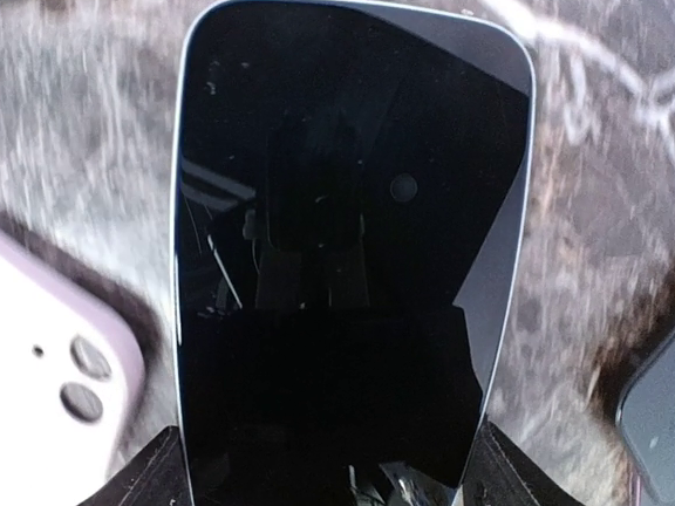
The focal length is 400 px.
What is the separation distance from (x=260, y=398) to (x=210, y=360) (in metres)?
0.01

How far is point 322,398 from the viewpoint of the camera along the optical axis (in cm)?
8.8

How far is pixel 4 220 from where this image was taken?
8.1 cm

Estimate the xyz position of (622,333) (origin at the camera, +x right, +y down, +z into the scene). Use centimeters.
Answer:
(7.9, 2.2, 9.1)

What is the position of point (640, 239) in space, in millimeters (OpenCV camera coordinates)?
(80, -3, 85)

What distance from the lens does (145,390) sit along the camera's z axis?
9.2 cm

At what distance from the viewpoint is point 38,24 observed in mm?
70

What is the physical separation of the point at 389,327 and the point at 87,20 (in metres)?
0.10

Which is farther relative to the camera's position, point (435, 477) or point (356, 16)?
point (435, 477)

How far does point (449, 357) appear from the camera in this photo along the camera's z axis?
88 millimetres

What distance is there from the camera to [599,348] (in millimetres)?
91

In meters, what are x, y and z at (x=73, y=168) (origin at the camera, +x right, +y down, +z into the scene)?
(-0.062, -0.020, 0.079)

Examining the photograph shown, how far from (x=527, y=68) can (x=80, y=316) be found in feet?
0.39

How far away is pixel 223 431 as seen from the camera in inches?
3.54

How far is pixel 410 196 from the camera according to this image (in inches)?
3.14

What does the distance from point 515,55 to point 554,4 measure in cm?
1.9

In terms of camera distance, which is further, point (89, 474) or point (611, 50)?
point (89, 474)

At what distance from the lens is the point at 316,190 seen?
7.9 cm

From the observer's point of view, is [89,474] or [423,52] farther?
[89,474]

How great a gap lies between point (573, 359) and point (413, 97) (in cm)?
7.8
